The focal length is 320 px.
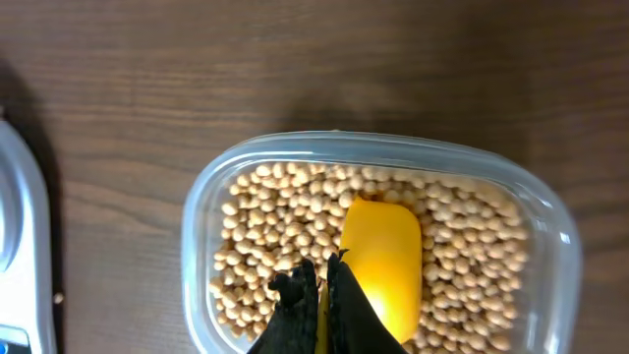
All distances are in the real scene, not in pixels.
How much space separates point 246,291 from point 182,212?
0.093 m

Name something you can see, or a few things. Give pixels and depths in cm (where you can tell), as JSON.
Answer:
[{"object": "yellow scoop", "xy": [382, 257], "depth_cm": 13.5}, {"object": "clear plastic tub", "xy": [197, 226]}]

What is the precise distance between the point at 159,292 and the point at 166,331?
32mm

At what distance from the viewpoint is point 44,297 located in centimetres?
23.6

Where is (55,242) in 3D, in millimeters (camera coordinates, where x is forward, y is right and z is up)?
(246, -199, -52)

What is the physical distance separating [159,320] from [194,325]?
0.377ft

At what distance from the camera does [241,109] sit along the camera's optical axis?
0.681 feet

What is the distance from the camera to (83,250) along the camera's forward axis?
242mm

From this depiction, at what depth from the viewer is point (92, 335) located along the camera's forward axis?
252 mm

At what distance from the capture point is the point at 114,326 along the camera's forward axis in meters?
0.247

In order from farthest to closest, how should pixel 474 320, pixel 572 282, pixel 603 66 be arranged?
pixel 603 66 → pixel 474 320 → pixel 572 282

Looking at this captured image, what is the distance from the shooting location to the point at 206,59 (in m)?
0.207

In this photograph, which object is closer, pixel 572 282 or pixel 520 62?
pixel 572 282

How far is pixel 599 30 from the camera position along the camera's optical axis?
0.169 metres

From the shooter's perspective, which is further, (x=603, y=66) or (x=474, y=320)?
(x=603, y=66)

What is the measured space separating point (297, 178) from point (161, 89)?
0.128 metres

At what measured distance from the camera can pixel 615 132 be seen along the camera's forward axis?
17.4 centimetres

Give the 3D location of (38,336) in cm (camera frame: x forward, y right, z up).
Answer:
(23.6, -20.3, -12.0)
